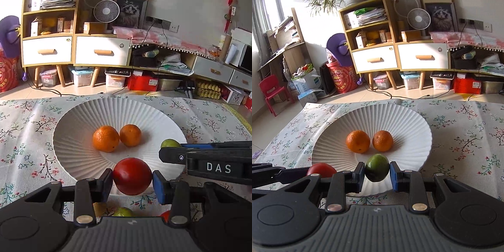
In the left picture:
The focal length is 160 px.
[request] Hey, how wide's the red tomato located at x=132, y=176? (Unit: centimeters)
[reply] around 4 centimeters
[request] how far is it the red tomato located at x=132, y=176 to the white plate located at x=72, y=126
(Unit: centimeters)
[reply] around 15 centimeters
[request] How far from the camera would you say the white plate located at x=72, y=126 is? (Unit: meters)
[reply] around 0.24 meters
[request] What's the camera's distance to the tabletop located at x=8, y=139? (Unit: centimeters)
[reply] around 23 centimeters
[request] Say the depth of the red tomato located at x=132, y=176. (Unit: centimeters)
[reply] around 13 centimeters
